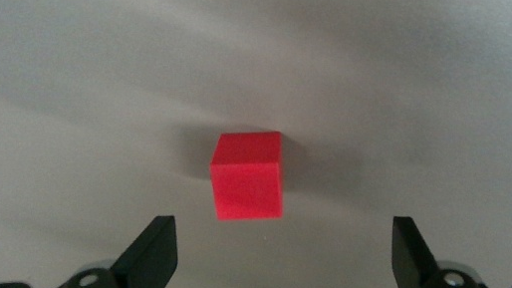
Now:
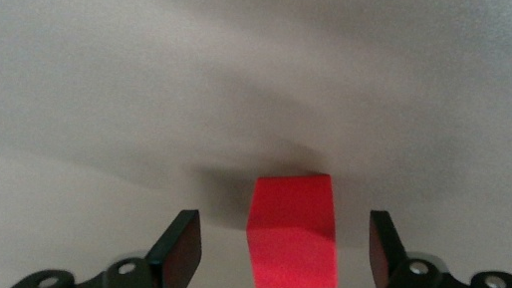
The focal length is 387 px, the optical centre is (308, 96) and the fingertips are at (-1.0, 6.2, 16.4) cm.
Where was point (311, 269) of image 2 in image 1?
[261, 201]
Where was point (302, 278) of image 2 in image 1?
[254, 208]
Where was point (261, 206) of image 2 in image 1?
[222, 152]
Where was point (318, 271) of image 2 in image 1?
[266, 203]
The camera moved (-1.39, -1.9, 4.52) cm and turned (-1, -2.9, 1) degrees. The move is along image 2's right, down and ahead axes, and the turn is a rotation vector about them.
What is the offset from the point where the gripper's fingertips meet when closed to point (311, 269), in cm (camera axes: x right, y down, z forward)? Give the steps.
In image 1: (261, 201)
Lens distortion: small
Corrected for the turn = (261, 201) rotated by (1, 2.9, -1) degrees = (283, 194)
Shift in y = 194 - 269 = -75 px
Pixels from centre = 194 - 96 = 98 px
Depth = (focal length * move down - pixels from centre * move ahead) / shift = (387 * (-1.9) - 98 * 4.52) / (-75) = (-735.3 - 442.96) / (-75) = -1178.26 / (-75) = 15.7 cm
Right of the camera = (x - centre x) * depth / focal length = (311 - 308) * 15.7 / 387 = 0.1 cm
Down from the camera = (y - centre y) * depth / focal length = (269 - 96) * 15.7 / 387 = 7.0 cm
From the fingertips = (right, down, depth) - fingertips = (0.1, 7.0, 15.7) - (-1.0, 6.2, 16.4) = (1.1, 0.8, -0.7) cm
Is that point where the fingertips would close? yes
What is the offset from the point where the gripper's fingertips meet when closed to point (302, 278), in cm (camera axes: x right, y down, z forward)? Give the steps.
In image 1: (254, 208)
Lens distortion: small
Corrected for the turn = (254, 208) rotated by (1, 2.9, -1) degrees = (276, 201)
Shift in y = 201 - 278 = -77 px
Pixels from centre = 201 - 96 = 105 px
Depth = (focal length * move down - pixels from centre * move ahead) / shift = (387 * (-1.9) - 105 * 4.52) / (-77) = (-735.3 - 474.6) / (-77) = -1209.9 / (-77) = 15.7 cm
Right of the camera = (x - centre x) * depth / focal length = (302 - 308) * 15.7 / 387 = -0.2 cm
Down from the camera = (y - centre y) * depth / focal length = (278 - 96) * 15.7 / 387 = 7.4 cm
From the fingertips = (right, down, depth) - fingertips = (-0.2, 7.4, 15.7) - (-1.0, 6.2, 16.4) = (0.8, 1.2, -0.7) cm
Is that point where the fingertips would close? maybe
